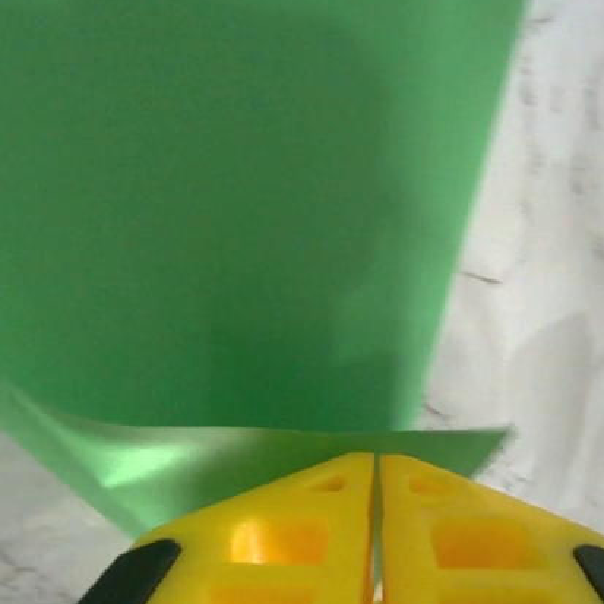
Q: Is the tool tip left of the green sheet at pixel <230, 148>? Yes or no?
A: No.
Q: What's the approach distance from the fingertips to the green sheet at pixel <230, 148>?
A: The green sheet at pixel <230, 148> is 2.2 centimeters ahead.
